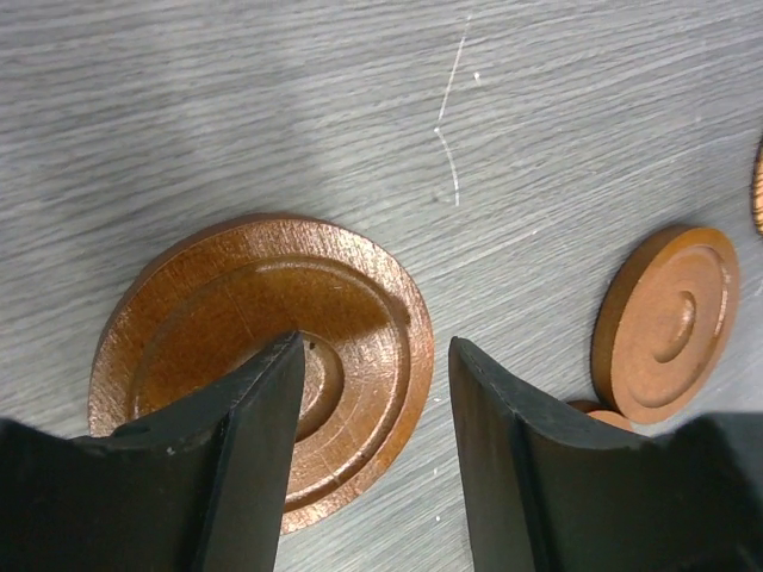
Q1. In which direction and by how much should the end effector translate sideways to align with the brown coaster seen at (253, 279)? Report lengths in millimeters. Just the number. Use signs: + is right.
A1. -34

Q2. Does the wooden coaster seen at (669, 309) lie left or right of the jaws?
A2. right

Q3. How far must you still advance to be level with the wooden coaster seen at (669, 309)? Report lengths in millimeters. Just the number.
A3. 63

